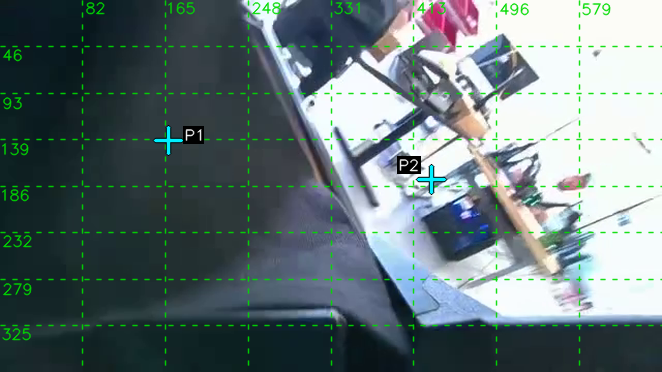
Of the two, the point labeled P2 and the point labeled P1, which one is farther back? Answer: the point labeled P2
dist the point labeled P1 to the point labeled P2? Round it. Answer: 315 centimeters
